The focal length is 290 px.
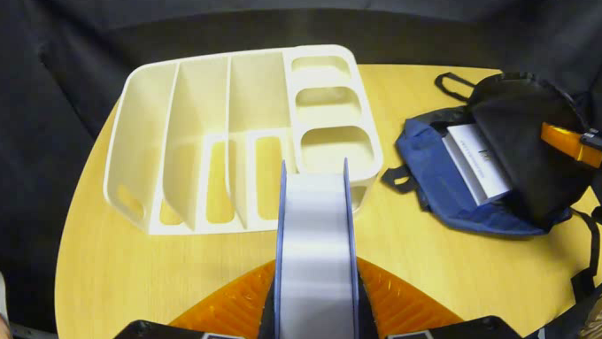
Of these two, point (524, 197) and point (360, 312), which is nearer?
point (360, 312)

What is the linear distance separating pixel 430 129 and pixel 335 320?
468 mm

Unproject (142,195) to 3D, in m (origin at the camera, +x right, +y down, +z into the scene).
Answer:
(-0.241, 0.048, 0.382)

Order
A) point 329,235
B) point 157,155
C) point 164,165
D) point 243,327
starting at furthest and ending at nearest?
point 157,155 > point 164,165 > point 329,235 > point 243,327

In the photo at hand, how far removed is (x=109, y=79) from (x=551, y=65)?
129.1cm

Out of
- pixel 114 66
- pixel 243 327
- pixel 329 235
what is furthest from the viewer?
pixel 114 66

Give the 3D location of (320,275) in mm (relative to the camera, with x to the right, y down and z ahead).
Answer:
(8, 52, 115)

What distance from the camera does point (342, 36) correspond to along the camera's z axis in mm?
589

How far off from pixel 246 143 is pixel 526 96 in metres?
0.481

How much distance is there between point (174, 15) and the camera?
1.622 feet

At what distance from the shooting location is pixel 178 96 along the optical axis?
0.376 m

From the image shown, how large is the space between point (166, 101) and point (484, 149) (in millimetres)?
556

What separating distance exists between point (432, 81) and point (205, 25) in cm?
58.6

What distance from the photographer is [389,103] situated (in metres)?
0.596

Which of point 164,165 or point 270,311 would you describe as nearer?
point 270,311

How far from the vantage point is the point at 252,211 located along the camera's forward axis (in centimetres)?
42.5

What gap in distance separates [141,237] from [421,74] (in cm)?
76.6

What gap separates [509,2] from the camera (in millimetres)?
441

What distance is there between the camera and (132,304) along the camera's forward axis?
321 mm

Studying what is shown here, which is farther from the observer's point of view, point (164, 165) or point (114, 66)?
point (114, 66)

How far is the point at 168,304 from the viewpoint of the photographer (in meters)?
0.328

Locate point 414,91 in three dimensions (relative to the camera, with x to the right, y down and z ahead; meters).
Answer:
(0.277, -0.213, 0.627)

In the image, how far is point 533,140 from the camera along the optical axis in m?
0.316
